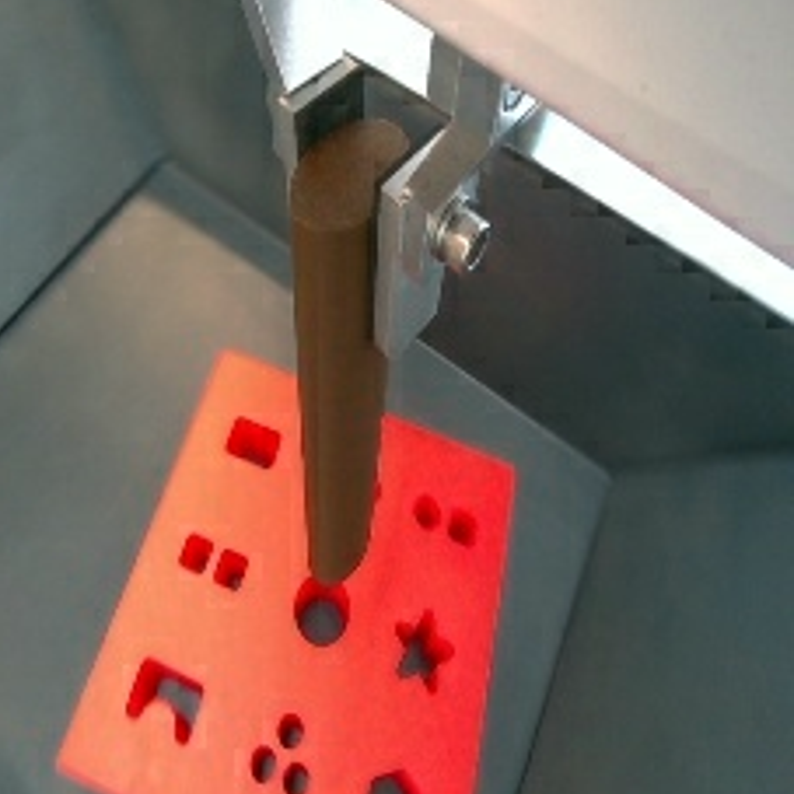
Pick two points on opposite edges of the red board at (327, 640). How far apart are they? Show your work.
Actual size: about 22.6 cm
Opposite edges: (138, 565), (483, 703)
Apparent size = sqrt((483 - 138)^2 + (703 - 565)^2) = 372 px
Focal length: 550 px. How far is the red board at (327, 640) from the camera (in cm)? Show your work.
Distance = focal length * actual size / apparent size = 550 * 22.6 / 372 = 33.4 cm
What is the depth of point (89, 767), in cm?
30.7
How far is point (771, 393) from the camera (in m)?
0.355
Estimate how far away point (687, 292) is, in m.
0.357
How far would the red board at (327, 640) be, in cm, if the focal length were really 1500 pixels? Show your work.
Distance = focal length * actual size / apparent size = 1500 * 22.6 / 372 = 91.1 cm
